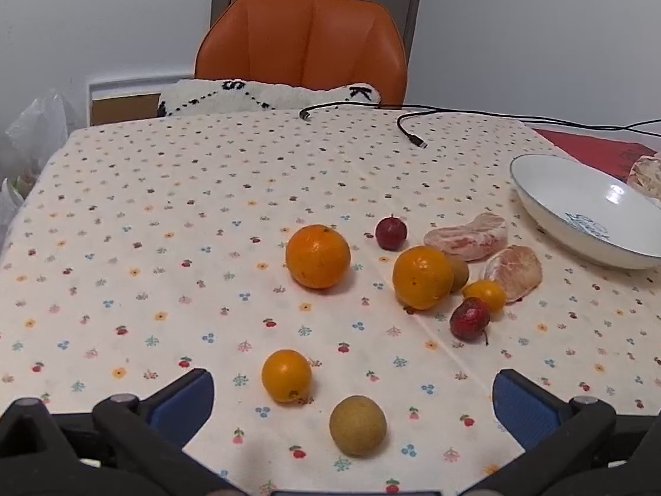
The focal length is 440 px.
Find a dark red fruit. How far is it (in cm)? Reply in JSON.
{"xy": [469, 321], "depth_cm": 25.7}
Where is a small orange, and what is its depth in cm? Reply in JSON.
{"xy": [318, 251], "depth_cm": 27.1}
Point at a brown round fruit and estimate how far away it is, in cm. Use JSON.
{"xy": [357, 422], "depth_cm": 18.6}
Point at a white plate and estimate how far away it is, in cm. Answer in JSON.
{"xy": [587, 208], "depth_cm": 44.8}
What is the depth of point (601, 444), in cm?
7.9
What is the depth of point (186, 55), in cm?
149.8
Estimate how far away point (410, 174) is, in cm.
45.5
